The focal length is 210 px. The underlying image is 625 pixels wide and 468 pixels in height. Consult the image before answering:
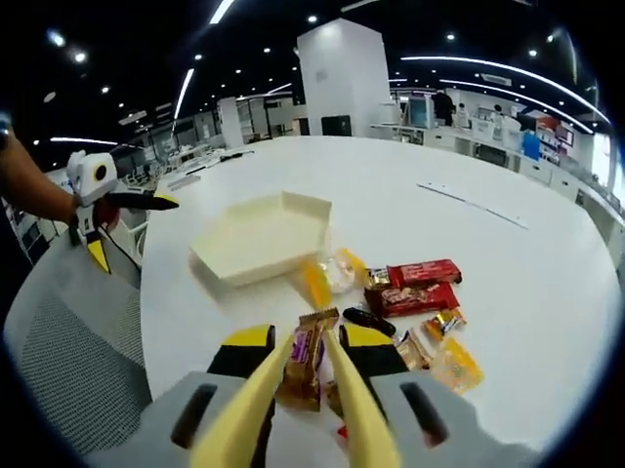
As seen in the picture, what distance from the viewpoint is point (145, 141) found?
4.360 m

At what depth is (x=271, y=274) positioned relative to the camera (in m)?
0.219

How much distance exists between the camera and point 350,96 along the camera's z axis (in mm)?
2339

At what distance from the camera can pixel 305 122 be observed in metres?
3.375

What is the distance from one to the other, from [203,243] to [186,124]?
22.277ft

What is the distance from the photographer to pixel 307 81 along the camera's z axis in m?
2.696

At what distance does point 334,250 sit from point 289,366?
0.169 m

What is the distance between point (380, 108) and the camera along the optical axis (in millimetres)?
2217

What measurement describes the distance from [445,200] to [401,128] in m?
2.251

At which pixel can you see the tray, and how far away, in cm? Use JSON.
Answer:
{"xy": [259, 239], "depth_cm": 30.5}

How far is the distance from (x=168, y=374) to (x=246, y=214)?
293 millimetres

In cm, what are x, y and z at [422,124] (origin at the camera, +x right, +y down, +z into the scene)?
(130.8, -130.3, 185.5)

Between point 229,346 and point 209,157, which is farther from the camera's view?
point 209,157

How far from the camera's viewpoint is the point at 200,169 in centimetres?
97.7

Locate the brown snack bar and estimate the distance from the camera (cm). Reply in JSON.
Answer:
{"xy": [305, 366], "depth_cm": 11.8}

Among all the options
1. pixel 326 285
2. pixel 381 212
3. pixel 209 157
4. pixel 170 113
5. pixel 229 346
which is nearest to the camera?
pixel 229 346

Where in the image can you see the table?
[508, 253]

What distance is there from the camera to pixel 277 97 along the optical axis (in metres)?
5.351

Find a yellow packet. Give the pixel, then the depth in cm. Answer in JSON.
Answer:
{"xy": [317, 281], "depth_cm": 19.9}

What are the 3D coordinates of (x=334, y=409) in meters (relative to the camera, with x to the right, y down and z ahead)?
(0.018, 0.124, 0.109)

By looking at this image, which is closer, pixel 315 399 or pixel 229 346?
pixel 229 346
